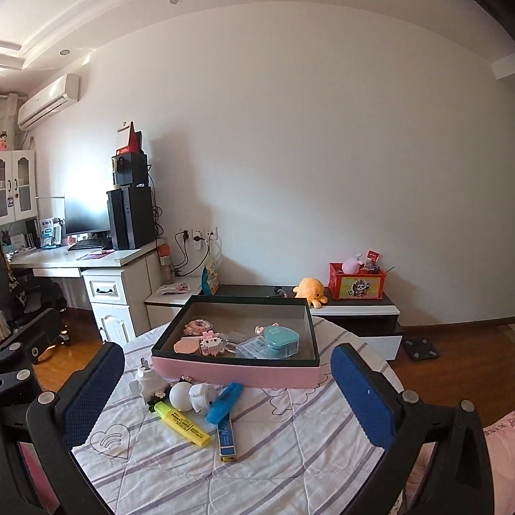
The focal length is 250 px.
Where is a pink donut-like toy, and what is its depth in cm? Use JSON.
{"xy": [195, 327], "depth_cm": 51.3}
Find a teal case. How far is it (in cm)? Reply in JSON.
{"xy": [280, 337], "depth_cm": 39.2}
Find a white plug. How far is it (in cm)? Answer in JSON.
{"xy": [145, 379], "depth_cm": 34.2}
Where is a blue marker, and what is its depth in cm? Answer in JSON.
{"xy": [224, 402], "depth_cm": 32.0}
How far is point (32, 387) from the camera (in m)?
0.070
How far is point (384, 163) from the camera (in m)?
1.216
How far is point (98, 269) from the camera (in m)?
1.220
